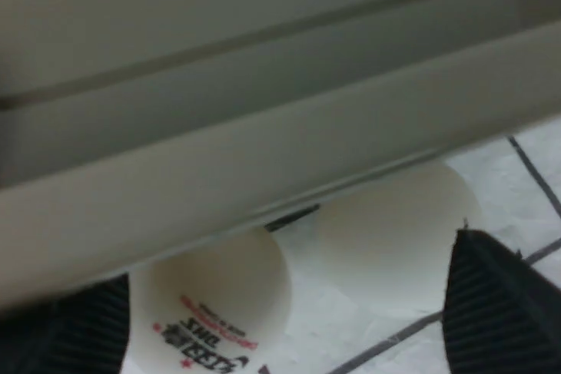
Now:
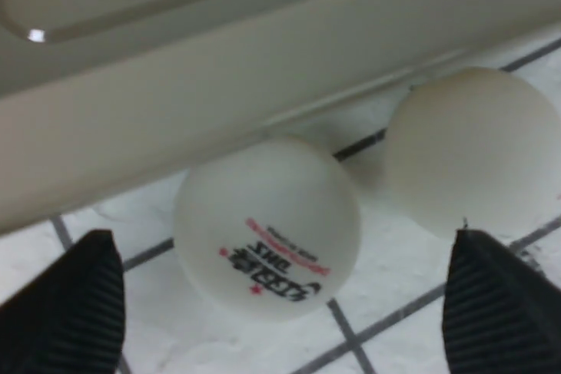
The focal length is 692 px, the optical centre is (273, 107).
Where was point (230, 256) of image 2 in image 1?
[162, 331]
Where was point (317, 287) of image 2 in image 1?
[245, 360]
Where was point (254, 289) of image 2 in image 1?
[184, 362]
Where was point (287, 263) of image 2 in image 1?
[216, 338]
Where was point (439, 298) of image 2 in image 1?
[365, 364]
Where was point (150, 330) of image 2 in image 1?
out of view
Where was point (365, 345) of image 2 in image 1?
out of view
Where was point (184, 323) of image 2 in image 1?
out of view
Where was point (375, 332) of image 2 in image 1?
out of view
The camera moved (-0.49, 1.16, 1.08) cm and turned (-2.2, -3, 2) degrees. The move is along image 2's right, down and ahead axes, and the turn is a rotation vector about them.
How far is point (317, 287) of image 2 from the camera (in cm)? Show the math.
Same point in image 1: (245, 360)
Lens distortion: small
Corrected for the turn = (245, 360) rotated by (2.2, 3, -2) degrees = (290, 330)
Parallax in y = 330 − 287 = 43 px
Pixels from centre = 330 − 107 = 223 px
Depth = (focal length × move down − pixels from centre × move ahead) / parallax = (692 × 1.16 − 223 × 1.08) / 43 = (802.72 − 240.84) / 43 = 561.88 / 43 = 13.1 cm
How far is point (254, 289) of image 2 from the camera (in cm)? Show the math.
Same point in image 1: (184, 362)
Lens distortion: small
Corrected for the turn = (184, 362) rotated by (2.2, 3, -2) degrees = (230, 333)
Parallax in y = 333 − 289 = 44 px
Pixels from centre = 333 − 107 = 226 px
Depth = (focal length × move down − pixels from centre × move ahead) / parallax = (692 × 1.16 − 226 × 1.08) / 44 = (802.72 − 244.08) / 44 = 558.64 / 44 = 12.7 cm
